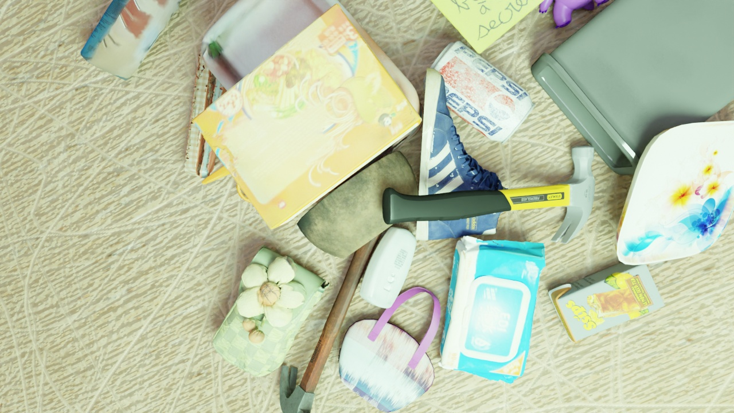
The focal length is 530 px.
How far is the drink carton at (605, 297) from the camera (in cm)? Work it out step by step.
Edge pixels: (559, 317), (653, 280)
Physical size across the line of sight ≈ 13.6 cm
Size in pixels = √((653 − 559)² + (317 − 280)²) = 101 px
Distance from the camera = focal length × physical size ÷ size in pixels = 530 × 13.6 ÷ 101 = 71.4 cm
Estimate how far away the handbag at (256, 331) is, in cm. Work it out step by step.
Edge pixels: (293, 260), (232, 364)
Physical size across the line of sight ≈ 16.8 cm
Size in pixels = √((293 − 232)² + (364 − 260)²) = 121 px
Distance from the camera = focal length × physical size ÷ size in pixels = 530 × 16.8 ÷ 121 = 73.6 cm
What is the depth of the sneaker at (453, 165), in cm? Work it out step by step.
Edge pixels: (435, 69), (424, 240)
Physical size across the line of sight ≈ 22.1 cm
Size in pixels = √((435 − 424)² + (240 − 69)²) = 171 px
Distance from the camera = focal length × physical size ÷ size in pixels = 530 × 22.1 ÷ 171 = 68.5 cm
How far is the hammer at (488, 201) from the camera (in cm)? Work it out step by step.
Edge pixels: (384, 221), (593, 177)
Physical size across the line of sight ≈ 26.1 cm
Size in pixels = √((593 − 384)² + (221 − 177)²) = 214 px
Distance from the camera = focal length × physical size ÷ size in pixels = 530 × 26.1 ÷ 214 = 64.6 cm
